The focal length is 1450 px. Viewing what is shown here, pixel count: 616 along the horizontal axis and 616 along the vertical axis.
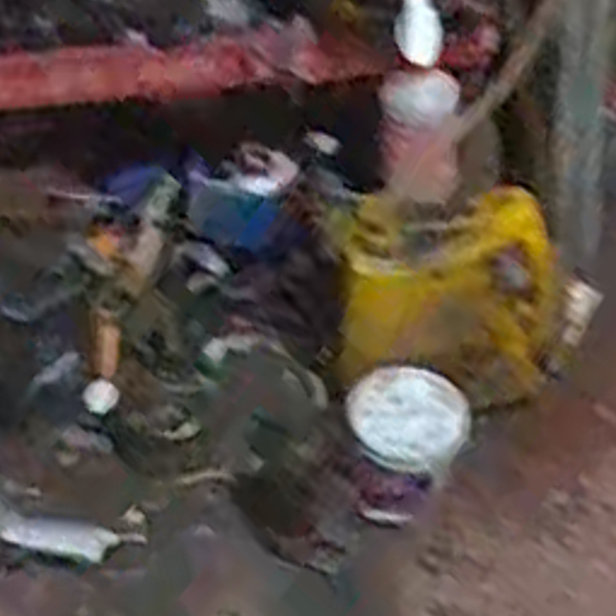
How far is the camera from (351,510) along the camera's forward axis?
155.1 centimetres

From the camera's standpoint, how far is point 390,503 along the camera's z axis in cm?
156.3

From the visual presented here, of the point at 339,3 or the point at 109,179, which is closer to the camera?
the point at 339,3

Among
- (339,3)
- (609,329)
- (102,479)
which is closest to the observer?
(339,3)

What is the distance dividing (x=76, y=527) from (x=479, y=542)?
0.439 metres

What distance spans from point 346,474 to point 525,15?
51.6 centimetres

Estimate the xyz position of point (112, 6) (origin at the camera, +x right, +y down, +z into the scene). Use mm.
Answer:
(-217, -335, 1606)

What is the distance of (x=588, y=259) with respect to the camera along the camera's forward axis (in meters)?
1.807

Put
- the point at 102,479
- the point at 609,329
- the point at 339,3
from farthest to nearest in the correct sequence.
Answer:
the point at 609,329
the point at 102,479
the point at 339,3

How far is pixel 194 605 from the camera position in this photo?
4.961ft

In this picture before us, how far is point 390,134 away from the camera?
4.953 feet

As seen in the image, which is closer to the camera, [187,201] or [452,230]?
[452,230]

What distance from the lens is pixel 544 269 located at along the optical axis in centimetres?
158.5

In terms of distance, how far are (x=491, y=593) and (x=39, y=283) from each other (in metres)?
0.606

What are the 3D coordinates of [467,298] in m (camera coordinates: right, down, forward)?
(0.169, -0.010, 1.553)

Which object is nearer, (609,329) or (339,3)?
(339,3)

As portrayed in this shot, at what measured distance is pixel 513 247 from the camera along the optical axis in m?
1.542

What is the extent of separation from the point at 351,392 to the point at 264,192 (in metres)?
0.264

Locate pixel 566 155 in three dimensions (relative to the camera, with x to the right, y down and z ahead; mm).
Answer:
(297, -175, 1692)

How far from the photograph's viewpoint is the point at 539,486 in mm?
1626

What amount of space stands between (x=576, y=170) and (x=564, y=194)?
0.116 ft

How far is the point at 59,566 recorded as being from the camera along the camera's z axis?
152.2 cm

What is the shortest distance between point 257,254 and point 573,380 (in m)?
0.400
